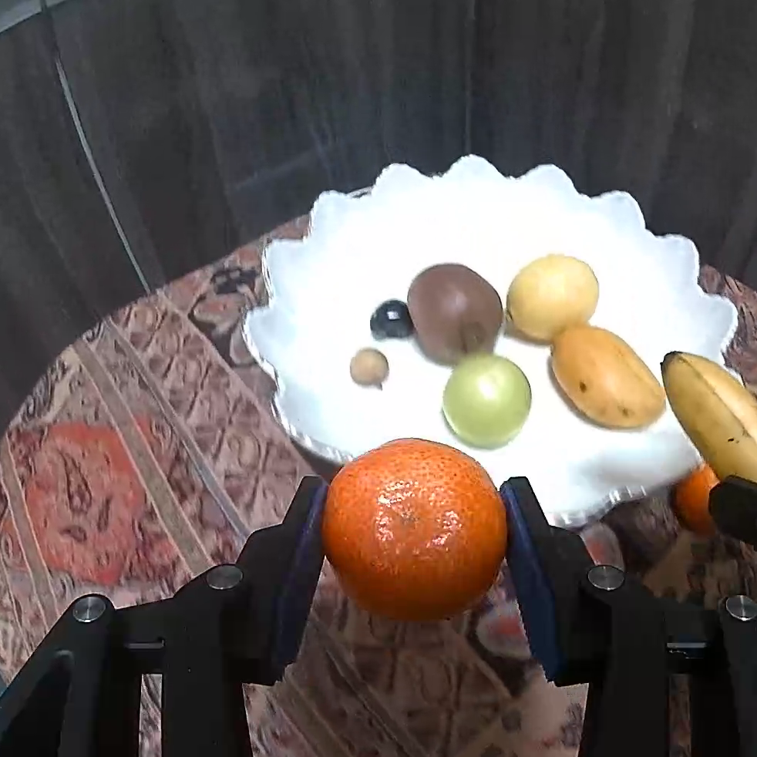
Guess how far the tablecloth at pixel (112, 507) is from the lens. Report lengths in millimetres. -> 237 mm
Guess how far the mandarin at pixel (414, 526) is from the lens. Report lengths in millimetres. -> 97 mm
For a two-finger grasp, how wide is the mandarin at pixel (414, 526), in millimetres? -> 42 mm
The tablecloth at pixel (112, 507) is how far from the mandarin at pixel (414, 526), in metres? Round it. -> 0.24 m
